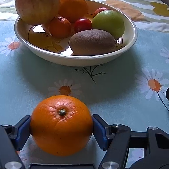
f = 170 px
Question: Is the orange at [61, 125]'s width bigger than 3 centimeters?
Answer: yes

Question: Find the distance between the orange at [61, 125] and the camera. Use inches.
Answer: Estimated at 5 inches.

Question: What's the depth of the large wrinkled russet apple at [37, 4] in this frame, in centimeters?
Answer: About 22 centimeters.

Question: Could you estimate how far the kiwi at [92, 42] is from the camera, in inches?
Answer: Estimated at 8 inches.

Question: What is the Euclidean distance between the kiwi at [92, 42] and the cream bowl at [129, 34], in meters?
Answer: Around 0.08 meters, point to point.

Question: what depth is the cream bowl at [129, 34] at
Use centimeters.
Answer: The cream bowl at [129, 34] sits about 24 centimeters away.

